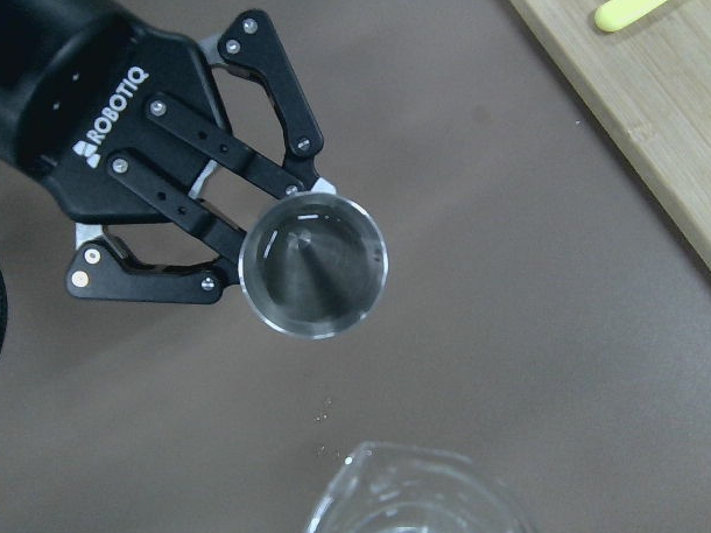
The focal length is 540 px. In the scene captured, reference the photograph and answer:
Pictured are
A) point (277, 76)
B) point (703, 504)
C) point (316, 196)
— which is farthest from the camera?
point (703, 504)

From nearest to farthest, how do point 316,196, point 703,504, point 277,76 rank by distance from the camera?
point 316,196
point 277,76
point 703,504

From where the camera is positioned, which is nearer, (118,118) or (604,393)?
(118,118)

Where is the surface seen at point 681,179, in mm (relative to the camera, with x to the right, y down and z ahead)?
(214, -58, 352)

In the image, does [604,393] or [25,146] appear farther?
[604,393]

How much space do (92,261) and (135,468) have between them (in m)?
0.203

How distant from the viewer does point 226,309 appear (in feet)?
1.214

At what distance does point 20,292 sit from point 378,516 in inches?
11.39

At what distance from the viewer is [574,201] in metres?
0.370

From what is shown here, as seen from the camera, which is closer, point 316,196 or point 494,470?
point 316,196

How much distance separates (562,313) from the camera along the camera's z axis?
0.355 meters

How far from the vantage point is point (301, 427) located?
350mm

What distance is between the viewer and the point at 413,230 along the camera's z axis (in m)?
0.373

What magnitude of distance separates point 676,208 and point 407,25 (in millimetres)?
232

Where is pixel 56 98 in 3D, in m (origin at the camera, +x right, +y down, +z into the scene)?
(-0.100, -0.056, 0.182)

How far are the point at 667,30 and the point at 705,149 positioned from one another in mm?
91

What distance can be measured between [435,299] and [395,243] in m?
0.047

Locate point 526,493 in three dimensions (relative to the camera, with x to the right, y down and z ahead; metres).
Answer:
(0.106, 0.141, 0.333)

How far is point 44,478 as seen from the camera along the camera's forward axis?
354 mm

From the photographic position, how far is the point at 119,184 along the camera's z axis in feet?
0.655

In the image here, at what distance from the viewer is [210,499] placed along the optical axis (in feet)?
1.130

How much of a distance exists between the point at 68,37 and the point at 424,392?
27.2cm

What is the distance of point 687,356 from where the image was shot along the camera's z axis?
1.127ft
